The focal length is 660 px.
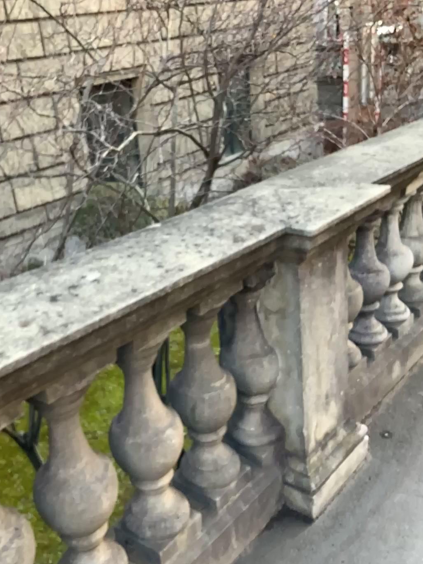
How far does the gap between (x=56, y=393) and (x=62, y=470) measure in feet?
0.77

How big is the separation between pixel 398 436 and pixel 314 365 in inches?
27.7

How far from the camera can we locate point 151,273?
1.48 meters

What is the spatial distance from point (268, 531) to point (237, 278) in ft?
2.97

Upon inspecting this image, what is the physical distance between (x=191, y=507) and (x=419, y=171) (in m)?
1.40

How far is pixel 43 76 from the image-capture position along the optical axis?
2.32 m

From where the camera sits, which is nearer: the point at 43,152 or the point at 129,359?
the point at 129,359

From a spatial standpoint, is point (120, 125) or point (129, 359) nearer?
point (129, 359)

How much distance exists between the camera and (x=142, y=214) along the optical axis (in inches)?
96.0

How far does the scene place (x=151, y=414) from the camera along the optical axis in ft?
5.61

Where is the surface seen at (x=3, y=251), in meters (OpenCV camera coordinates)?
(-0.74, -0.11, 2.32)

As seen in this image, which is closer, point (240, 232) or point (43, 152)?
point (240, 232)

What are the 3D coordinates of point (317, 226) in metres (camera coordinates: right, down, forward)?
(0.30, -0.15, 1.85)

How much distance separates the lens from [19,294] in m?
1.38

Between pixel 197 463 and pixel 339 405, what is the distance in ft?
2.10

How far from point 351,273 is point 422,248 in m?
0.79

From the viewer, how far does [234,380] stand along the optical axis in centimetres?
210

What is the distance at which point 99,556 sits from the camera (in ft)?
5.37

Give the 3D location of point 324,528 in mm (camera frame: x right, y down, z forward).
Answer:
(368, 808, 2185)

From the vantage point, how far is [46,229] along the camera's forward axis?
7.37ft

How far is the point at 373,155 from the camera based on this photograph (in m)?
2.56
